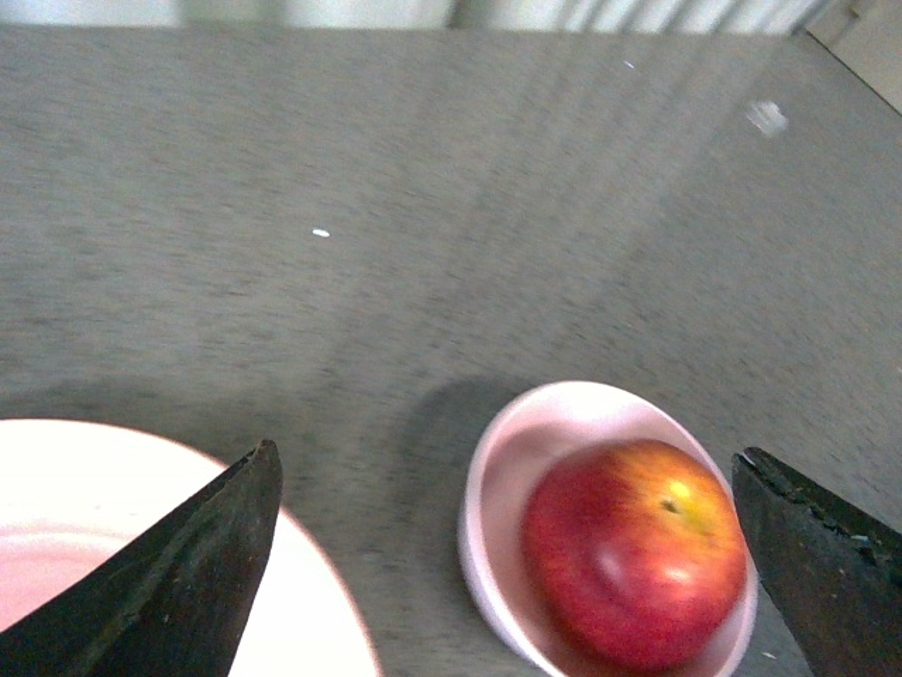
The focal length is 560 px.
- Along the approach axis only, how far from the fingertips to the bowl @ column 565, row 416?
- 4.7 inches
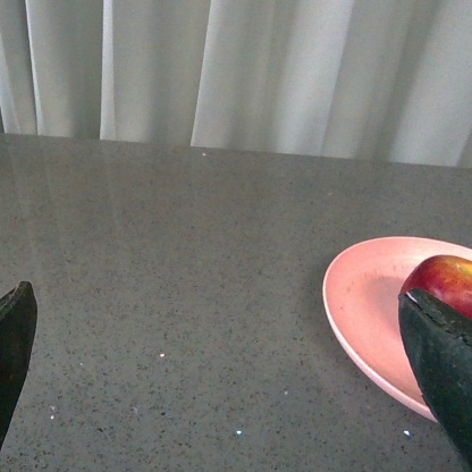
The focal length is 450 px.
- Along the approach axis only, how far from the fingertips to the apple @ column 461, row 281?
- 8.1 inches
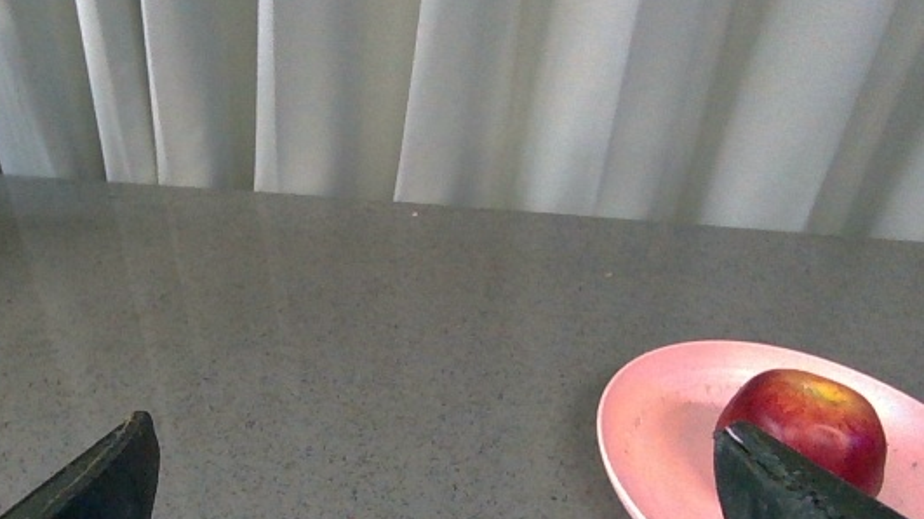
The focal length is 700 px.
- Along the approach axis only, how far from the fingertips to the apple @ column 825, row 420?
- 7.8 inches
